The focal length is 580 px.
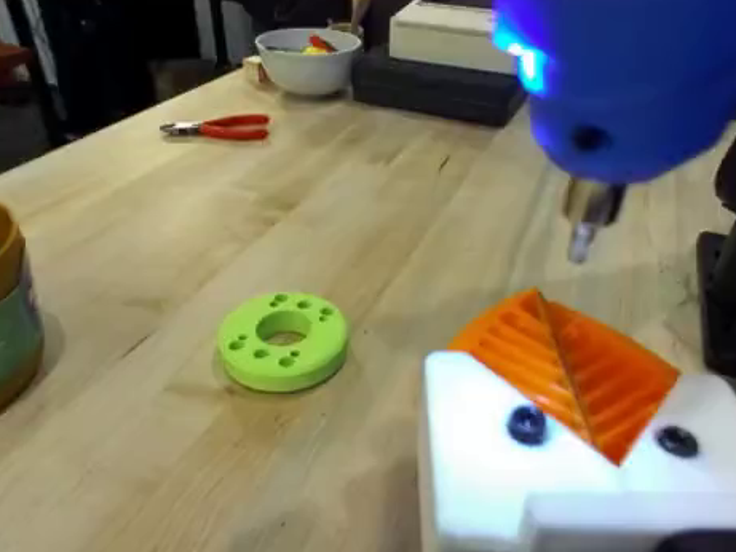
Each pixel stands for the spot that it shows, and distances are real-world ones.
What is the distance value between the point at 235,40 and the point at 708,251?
240.6 centimetres

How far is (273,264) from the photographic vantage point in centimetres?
50.8

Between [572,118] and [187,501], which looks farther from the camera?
[187,501]

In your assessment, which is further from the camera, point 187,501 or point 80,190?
point 80,190

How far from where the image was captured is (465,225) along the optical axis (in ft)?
1.858

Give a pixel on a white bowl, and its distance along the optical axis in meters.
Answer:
[305,59], 0.803 meters

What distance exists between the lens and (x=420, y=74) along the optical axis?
792mm

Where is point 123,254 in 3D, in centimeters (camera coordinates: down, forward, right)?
(-1.9, 51.8, -21.2)

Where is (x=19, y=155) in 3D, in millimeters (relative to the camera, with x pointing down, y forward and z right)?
(-565, 2826, -1629)

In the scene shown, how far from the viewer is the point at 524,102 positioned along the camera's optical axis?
2.770 feet

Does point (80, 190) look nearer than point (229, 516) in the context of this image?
No

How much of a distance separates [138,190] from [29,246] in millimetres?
126

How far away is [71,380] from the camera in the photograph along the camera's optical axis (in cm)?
39.3

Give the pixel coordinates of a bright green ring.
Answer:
(283, 339)

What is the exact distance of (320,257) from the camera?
0.516 meters

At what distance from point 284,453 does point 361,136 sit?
19.53 inches

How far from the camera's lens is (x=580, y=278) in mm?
494

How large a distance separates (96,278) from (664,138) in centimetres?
48.3

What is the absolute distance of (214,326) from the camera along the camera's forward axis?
439 millimetres
